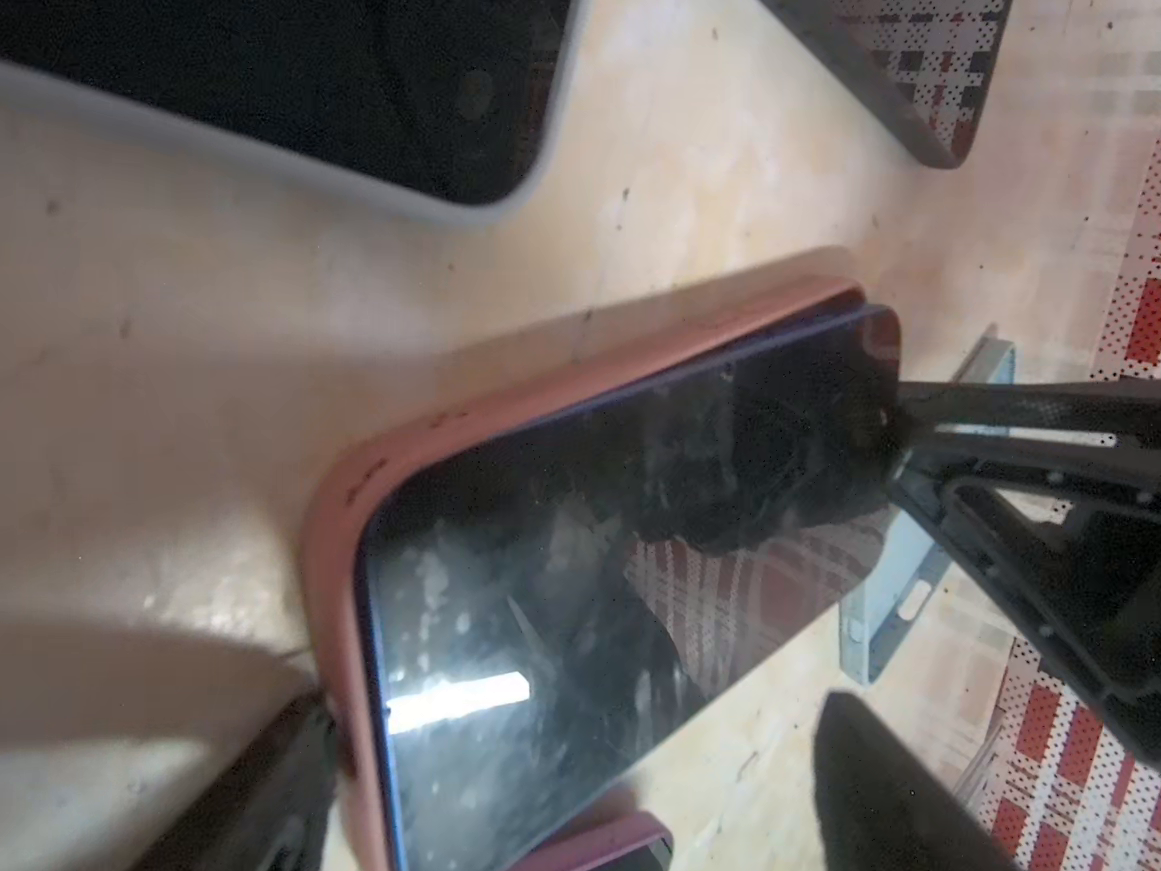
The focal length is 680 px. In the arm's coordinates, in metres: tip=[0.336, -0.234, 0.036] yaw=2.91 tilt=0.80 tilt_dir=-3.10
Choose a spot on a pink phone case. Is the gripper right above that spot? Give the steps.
Pink phone case: pixel (383, 460)
Spot straight below the gripper: (502, 687)
Offset right in the image ≈ -0.013 m
Offset up in the image ≈ 0.038 m
Image right, in the arm's axes = (cos(yaw), sin(yaw)) = (cos(2.91), sin(2.91)) = (-0.973, 0.230)
Image up, in the arm's axes = (-sin(yaw), cos(yaw)) = (-0.230, -0.973)
Move = offset right × image right + offset up × image up = -0.013 × (-0.973, 0.230) + 0.038 × (-0.230, -0.973) = (0.004, -0.040) m
Goal = tip + move = (0.336, -0.234) + (0.004, -0.040) = (0.340, -0.274) m
Length of the move = √(0.004² + (-0.040)²) = 0.040 m
Lined up (within 0.02 m)? 0.040 ≥ 0.02, so no
